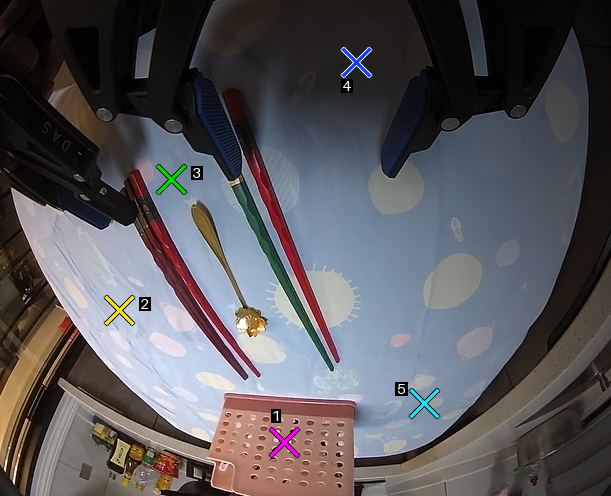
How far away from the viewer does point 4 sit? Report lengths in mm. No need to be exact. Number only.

104

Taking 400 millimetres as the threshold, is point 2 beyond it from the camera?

no

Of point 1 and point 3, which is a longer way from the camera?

point 1

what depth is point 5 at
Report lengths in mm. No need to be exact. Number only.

282

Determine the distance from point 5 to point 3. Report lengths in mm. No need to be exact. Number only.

390

